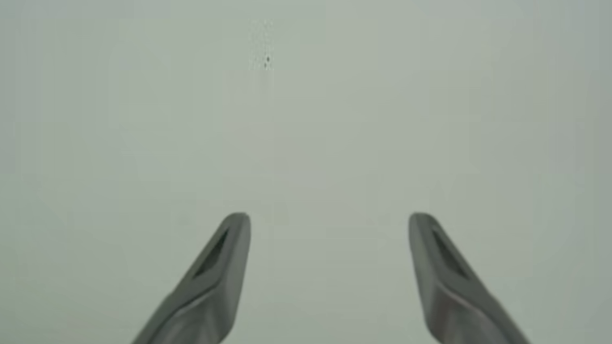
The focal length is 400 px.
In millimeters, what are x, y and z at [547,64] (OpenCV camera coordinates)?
(338, -152, 544)

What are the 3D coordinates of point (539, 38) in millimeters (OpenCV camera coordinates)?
(326, -188, 545)

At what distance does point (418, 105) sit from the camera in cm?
57.9

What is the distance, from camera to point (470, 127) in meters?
0.56

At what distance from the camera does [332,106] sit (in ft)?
1.99

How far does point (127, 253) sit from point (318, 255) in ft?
1.05

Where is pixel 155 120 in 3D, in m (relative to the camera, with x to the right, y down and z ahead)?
(-0.246, -0.083, 0.663)

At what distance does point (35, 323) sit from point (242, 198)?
17.54 inches

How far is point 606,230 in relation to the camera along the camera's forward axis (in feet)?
1.69

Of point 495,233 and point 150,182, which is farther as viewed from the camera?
point 150,182

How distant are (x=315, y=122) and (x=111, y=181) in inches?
14.04

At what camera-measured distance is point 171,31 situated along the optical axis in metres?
0.67

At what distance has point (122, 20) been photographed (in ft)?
2.26

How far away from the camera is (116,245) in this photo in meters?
0.66

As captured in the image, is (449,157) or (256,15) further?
(256,15)

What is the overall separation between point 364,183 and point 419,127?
11.5 centimetres

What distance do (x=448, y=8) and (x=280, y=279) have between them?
0.47 m

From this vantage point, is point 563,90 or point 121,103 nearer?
point 563,90

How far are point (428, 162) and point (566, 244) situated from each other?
0.22 meters

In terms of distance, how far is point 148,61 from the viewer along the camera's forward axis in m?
0.67

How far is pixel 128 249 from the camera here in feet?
2.15
